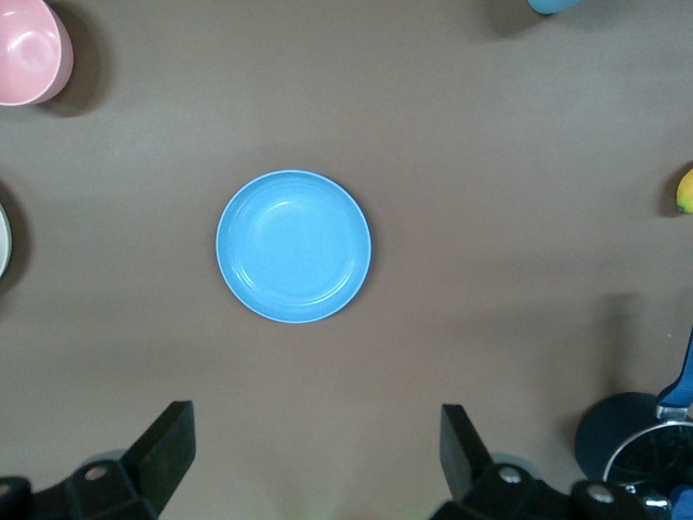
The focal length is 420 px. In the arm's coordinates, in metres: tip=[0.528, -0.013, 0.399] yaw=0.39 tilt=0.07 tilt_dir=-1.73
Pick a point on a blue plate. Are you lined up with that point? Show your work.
Blue plate: pixel (292, 233)
Going straight down, the gripper lands at: (348, 254)
Error right in the picture ≈ -0.073 m
Error up in the picture ≈ 0.029 m
Picture right, in the arm's axes = (cos(yaw), sin(yaw)) = (cos(0.39), sin(0.39)) = (0.925, 0.380)
Picture up, in the arm's axes = (-sin(yaw), cos(yaw)) = (-0.380, 0.925)
Move = error right × picture right + error up × picture up = -0.073 × (0.925, 0.380) + 0.029 × (-0.380, 0.925) = (-0.079, -0.001) m
Goal = tip + move = (0.528, -0.013) + (-0.079, -0.001) = (0.449, -0.014) m
Length of the move = √((-0.079)² + (-0.001)²) = 0.079 m
Lined up (within 0.02 m)? 0.079 ≥ 0.02, so no
